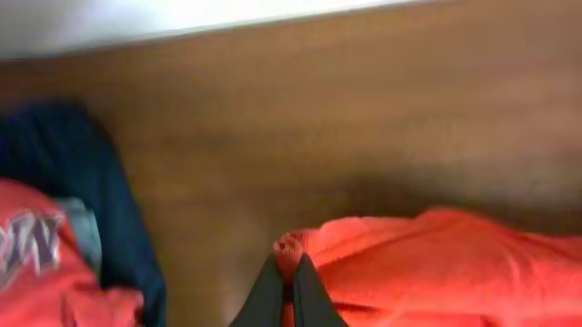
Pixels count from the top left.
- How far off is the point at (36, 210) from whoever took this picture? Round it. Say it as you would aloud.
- seven inches
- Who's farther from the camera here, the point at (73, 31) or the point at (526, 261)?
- the point at (73, 31)
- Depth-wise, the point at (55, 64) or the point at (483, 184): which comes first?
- the point at (483, 184)
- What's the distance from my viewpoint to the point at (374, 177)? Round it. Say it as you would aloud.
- ten inches
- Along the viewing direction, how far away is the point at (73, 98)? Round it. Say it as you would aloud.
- ten inches
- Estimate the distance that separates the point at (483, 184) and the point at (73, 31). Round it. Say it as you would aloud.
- fourteen inches
